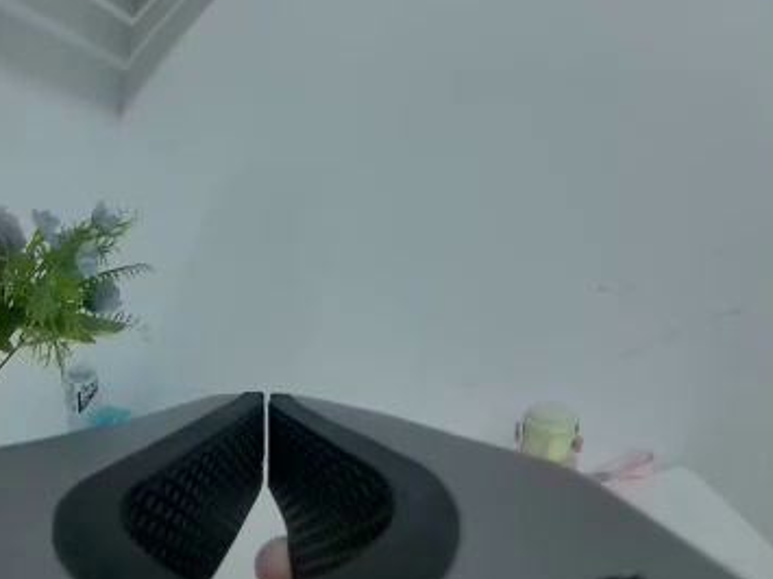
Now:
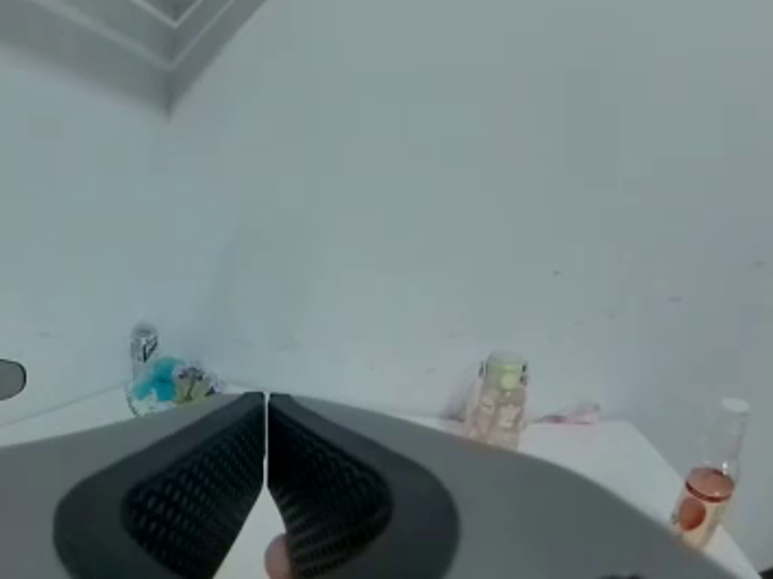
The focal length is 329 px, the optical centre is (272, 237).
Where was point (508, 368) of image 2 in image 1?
[556, 432]
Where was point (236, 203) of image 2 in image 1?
[190, 217]
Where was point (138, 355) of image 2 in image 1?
[73, 404]
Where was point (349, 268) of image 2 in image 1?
[330, 296]
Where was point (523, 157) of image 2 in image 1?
[550, 142]
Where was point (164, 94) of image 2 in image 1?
[117, 94]
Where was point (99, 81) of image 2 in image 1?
[35, 77]
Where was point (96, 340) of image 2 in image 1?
[22, 385]
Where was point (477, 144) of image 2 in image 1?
[490, 128]
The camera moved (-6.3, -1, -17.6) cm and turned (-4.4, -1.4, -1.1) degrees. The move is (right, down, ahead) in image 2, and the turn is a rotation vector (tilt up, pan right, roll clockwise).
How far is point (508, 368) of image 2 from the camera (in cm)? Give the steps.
Same point in image 1: (556, 432)
Lens distortion: too large to triangulate
Depth ≈ 45.5 cm
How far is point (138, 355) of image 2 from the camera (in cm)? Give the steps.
Same point in image 1: (73, 404)
Lens distortion: too large to triangulate
Depth ≈ 83.5 cm
